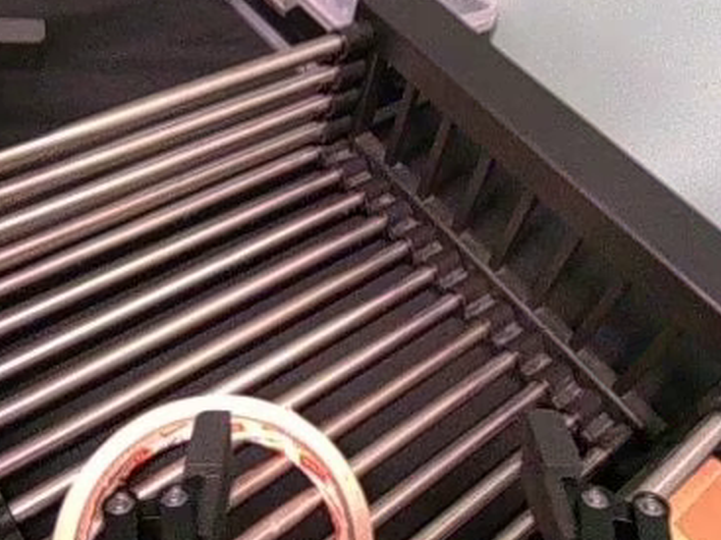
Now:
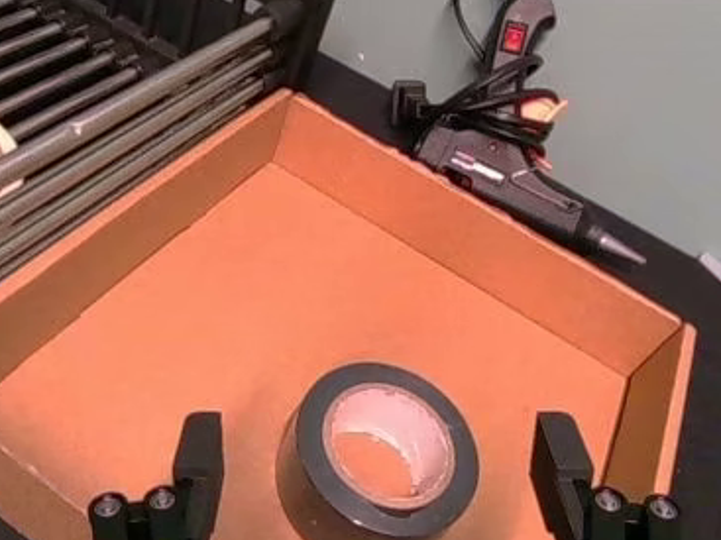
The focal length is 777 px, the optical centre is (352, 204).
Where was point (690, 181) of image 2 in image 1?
out of view
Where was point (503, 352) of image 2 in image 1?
out of view
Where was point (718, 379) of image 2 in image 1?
out of view
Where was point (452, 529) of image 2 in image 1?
out of view
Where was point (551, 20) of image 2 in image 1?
out of view
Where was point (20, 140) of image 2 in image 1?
[372, 468]
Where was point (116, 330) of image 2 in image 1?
out of view
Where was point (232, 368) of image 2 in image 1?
out of view
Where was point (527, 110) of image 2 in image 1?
out of view
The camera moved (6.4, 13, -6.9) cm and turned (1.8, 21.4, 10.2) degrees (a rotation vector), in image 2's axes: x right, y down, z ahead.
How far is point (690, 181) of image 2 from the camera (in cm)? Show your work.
Match in image 1: out of view, so can't triangulate
Depth: about 39.9 cm
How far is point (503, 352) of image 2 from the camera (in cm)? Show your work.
Match in image 1: out of view, so can't triangulate
Depth: about 32.4 cm
